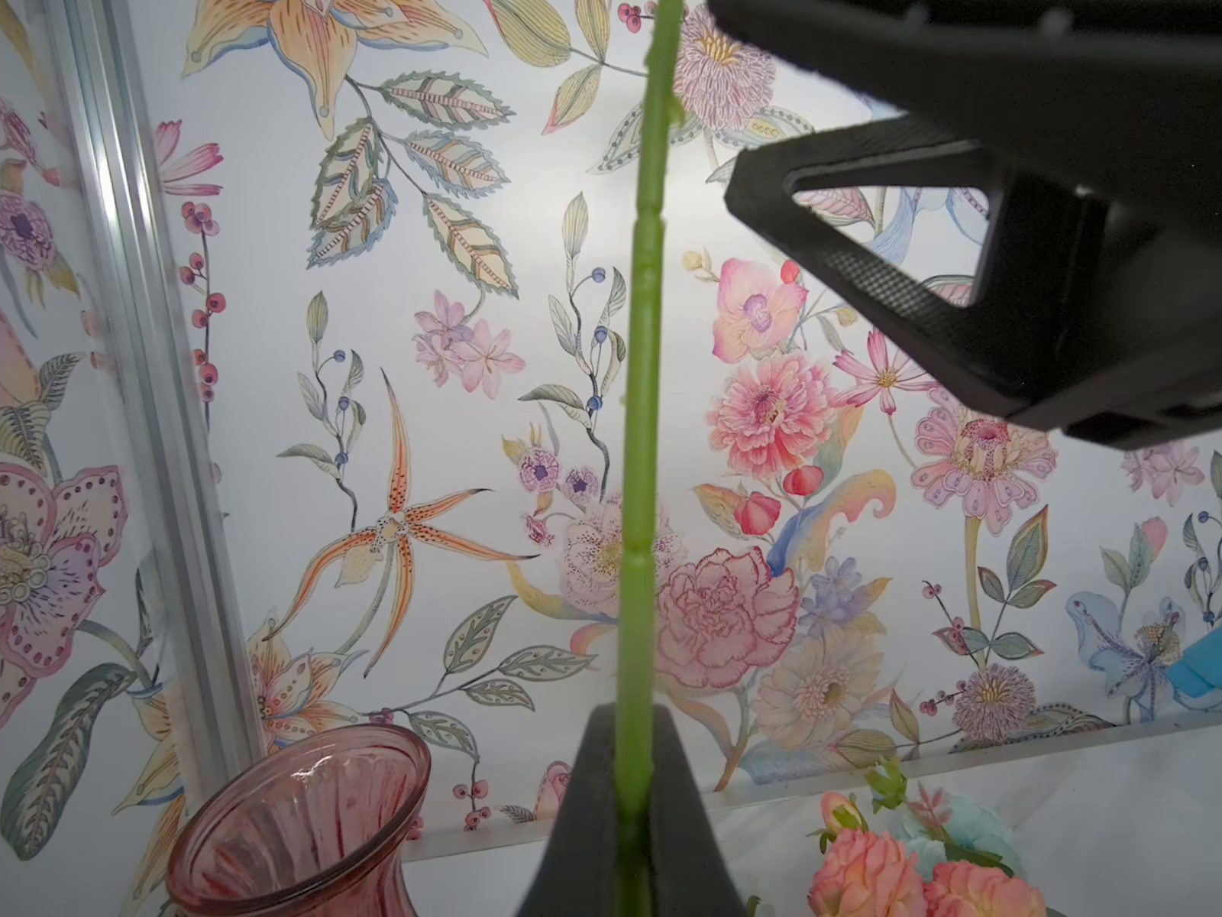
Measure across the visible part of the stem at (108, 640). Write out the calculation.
Physical size ≈ 6.6 cm
Opposite edges: (84, 620), (151, 677)
Apparent size = sqrt((151 - 84)^2 + (677 - 620)^2) = 88 px
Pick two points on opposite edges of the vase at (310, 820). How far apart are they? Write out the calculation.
Physical size ≈ 9.6 cm
Opposite edges: (190, 820), (414, 820)
Apparent size = 414 - 190 = 224 px
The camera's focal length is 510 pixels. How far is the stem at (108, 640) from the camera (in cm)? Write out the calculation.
Depth = focal length * physical size / apparent size = 510 * 6.6 / 88 = 38.2 cm
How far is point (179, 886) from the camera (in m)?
0.190
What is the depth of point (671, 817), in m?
0.067
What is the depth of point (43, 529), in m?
0.330
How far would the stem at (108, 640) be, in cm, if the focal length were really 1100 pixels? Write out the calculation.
Depth = focal length * physical size / apparent size = 1100 * 6.6 / 88 = 82.5 cm
